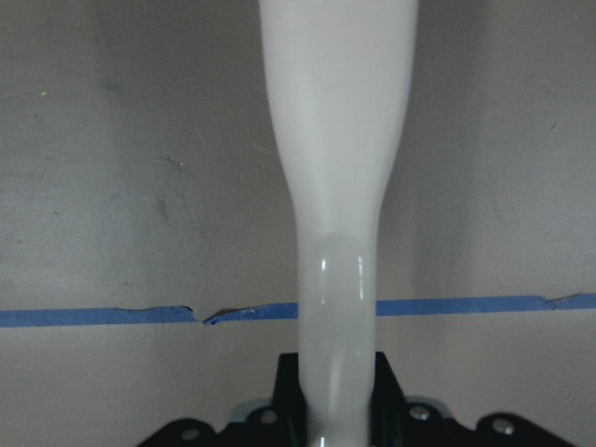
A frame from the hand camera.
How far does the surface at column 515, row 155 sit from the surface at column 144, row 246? 18.5 cm
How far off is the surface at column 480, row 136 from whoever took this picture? 20.1 cm
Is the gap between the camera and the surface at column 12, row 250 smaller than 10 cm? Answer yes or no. no
